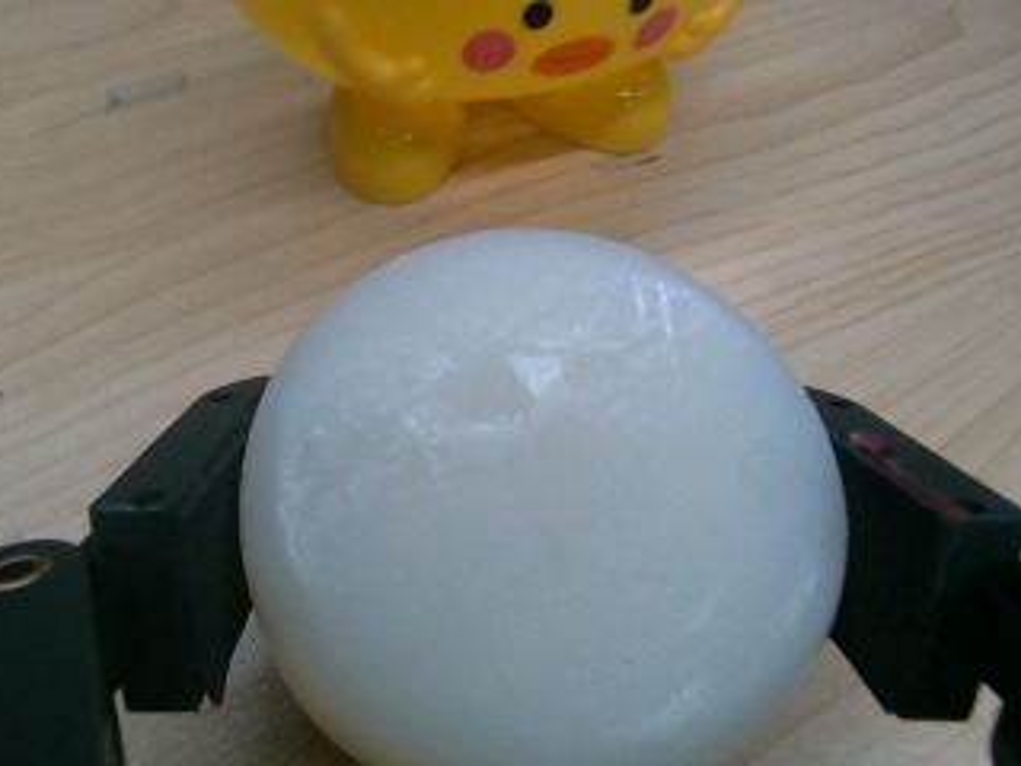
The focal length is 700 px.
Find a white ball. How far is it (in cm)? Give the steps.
Location: (547, 499)
Edges: (244, 497), (840, 497)
Size in pixels = 840 - 244 = 596 px
Physical size ~ 6.4 cm
Distance from the camera = focal length * physical size / size in pixels = 700 * 6.4 / 596 = 7.5 cm
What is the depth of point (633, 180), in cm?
17.1
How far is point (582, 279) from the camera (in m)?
0.08
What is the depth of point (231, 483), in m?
0.08
